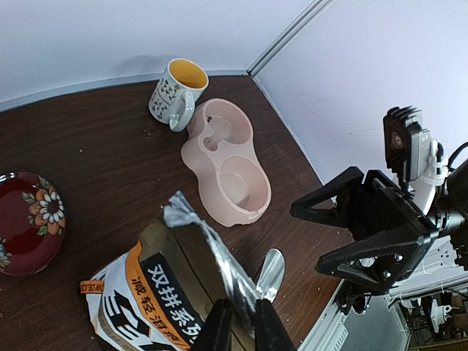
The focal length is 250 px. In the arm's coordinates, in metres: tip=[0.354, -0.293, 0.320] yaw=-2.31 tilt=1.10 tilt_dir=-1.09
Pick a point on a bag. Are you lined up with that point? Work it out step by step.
Bag: at (220, 256)
Going straight down, the gripper lands at: (243, 310)
Offset right in the image ≈ -0.016 m
Offset up in the image ≈ 0.021 m
Image right, in the arm's axes = (cos(yaw), sin(yaw)) = (cos(-2.31), sin(-2.31)) = (-0.674, -0.739)
Image up, in the arm's axes = (-sin(yaw), cos(yaw)) = (0.739, -0.674)
Move = offset right * image right + offset up * image up = -0.016 * (-0.674, -0.739) + 0.021 * (0.739, -0.674) = (0.026, -0.002) m
New position = tip + move = (0.354, -0.293) + (0.026, -0.002) = (0.380, -0.295) m
Distance to move = sqrt(0.026^2 + (-0.002)^2) = 0.026 m
Lined up (within 0.02 m)? 0.026 >= 0.02, so no
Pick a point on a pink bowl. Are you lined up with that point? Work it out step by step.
Pink bowl: at (227, 168)
Going straight down, the gripper lands at: (243, 310)
Offset right in the image ≈ 0.152 m (measured in the arm's xy plane; from this camera angle, the point appears left of the landing spot)
Offset up in the image ≈ 0.307 m
Image right, in the arm's axes = (cos(yaw), sin(yaw)) = (cos(-2.31), sin(-2.31)) = (-0.674, -0.739)
Image up, in the arm's axes = (-sin(yaw), cos(yaw)) = (0.739, -0.674)
Move = offset right * image right + offset up * image up = 0.152 * (-0.674, -0.739) + 0.307 * (0.739, -0.674) = (0.124, -0.319) m
New position = tip + move = (0.354, -0.293) + (0.124, -0.319) = (0.478, -0.612) m
Distance to move = sqrt(0.124^2 + (-0.319)^2) = 0.342 m
Lined up (within 0.02 m)? 0.342 >= 0.02, so no
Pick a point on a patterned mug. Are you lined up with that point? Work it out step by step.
Patterned mug: at (178, 92)
Going straight down, the gripper lands at: (243, 310)
Offset right in the image ≈ -0.012 m
Offset up in the image ≈ 0.362 m
Image right, in the arm's axes = (cos(yaw), sin(yaw)) = (cos(-2.31), sin(-2.31)) = (-0.674, -0.739)
Image up, in the arm's axes = (-sin(yaw), cos(yaw)) = (0.739, -0.674)
Move = offset right * image right + offset up * image up = -0.012 * (-0.674, -0.739) + 0.362 * (0.739, -0.674) = (0.276, -0.235) m
New position = tip + move = (0.354, -0.293) + (0.276, -0.235) = (0.630, -0.528) m
Distance to move = sqrt(0.276^2 + (-0.235)^2) = 0.362 m
Lined up (within 0.02 m)? 0.362 >= 0.02, so no
